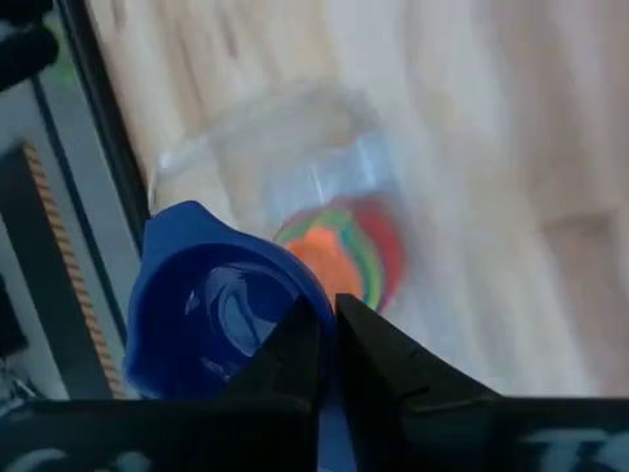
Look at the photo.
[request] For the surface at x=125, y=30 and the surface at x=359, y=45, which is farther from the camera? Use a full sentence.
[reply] Comparing the surface at x=125, y=30 with the surface at x=359, y=45, the object at greater depth is the surface at x=125, y=30.
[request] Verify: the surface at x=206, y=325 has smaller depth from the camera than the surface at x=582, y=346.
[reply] yep
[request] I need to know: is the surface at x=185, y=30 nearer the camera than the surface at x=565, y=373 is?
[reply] nope
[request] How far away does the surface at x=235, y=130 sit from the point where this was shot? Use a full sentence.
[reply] From the lens, the surface at x=235, y=130 is about 35.6 cm away.
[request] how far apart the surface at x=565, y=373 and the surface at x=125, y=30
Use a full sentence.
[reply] The surface at x=565, y=373 and the surface at x=125, y=30 sit about 45.5 cm from each other.
